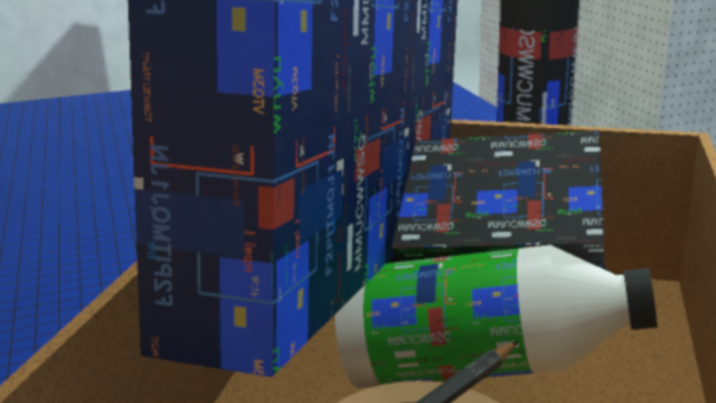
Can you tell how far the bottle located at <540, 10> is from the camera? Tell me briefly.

Around 28.0 inches.

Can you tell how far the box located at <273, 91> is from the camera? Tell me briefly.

Around 10.7 inches.

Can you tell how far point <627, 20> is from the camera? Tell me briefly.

Around 65.7 inches.

